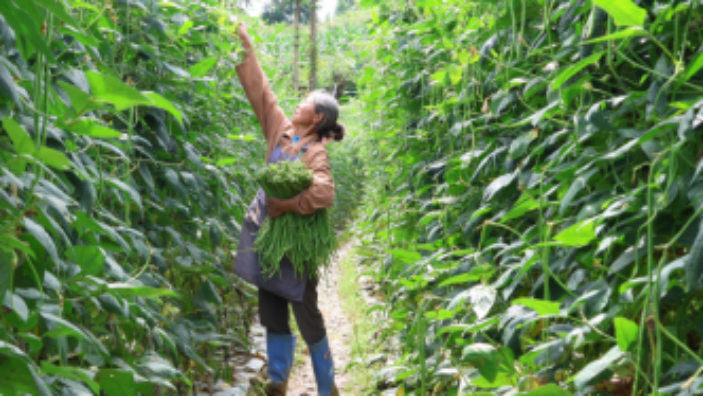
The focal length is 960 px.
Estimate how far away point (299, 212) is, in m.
4.411
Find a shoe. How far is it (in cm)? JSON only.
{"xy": [325, 378], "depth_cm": 456.9}
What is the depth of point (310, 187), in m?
4.417
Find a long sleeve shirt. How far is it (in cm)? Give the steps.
Pixel: (286, 136)
Edge pixels: (244, 47), (329, 206)
Size in the image = √((329 − 244)² + (206 − 47)²) = 180 px
Real size ≈ 87.6 cm
Distance = focal length × real size / size in the image = 960 × 87.6 / 180 = 467.2 cm
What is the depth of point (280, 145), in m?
4.642
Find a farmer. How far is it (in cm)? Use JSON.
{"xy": [308, 202], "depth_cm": 439.8}
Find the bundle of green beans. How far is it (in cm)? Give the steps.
Pixel: (293, 227)
Edge pixels: (280, 164), (303, 276)
Size in the image = √((303 − 280)² + (276 − 164)²) = 114 px
Real size ≈ 52.3 cm
Distance = focal length × real size / size in the image = 960 × 52.3 / 114 = 440.4 cm
